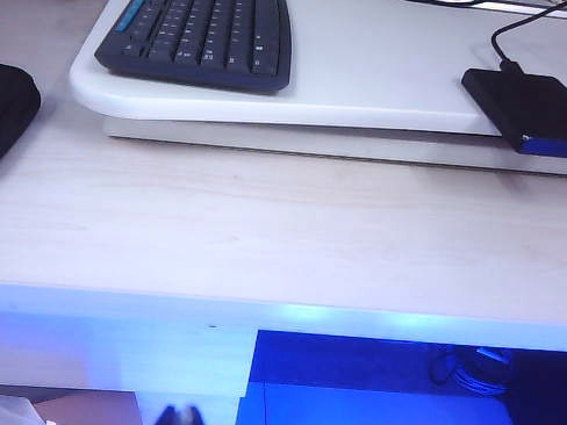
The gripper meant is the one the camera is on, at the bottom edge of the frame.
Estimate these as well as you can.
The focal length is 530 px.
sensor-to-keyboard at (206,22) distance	0.449 m
